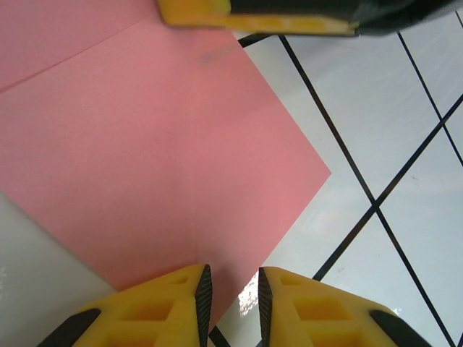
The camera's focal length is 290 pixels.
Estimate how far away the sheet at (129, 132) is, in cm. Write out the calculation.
Actual span ~ 9.2 cm
Edges: (51, 234), (210, 30)
Span in the image = sqrt((210 - 51)**2 + (234 - 30)**2) = 259 px
Distance from the camera = focal length * actual span / span in the image = 290 * 9.2 / 259 = 10.3 cm
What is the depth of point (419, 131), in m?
0.178
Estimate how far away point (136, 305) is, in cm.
6.9
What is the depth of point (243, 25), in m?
0.096
